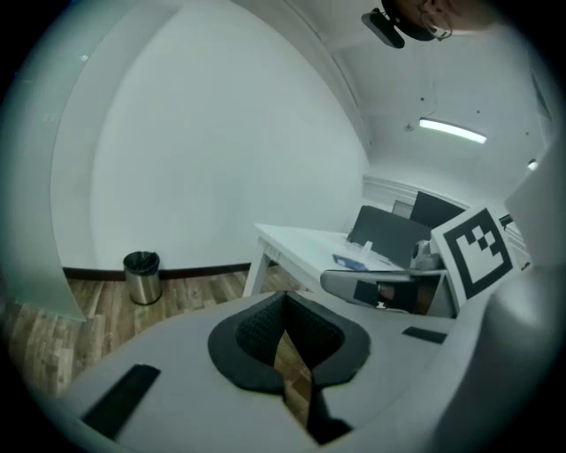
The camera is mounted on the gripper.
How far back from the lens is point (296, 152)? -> Approx. 134.6cm.
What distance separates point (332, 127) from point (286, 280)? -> Approx. 218.5cm.
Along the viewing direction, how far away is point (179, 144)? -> Approx. 66.0cm.
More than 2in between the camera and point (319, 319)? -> Yes.
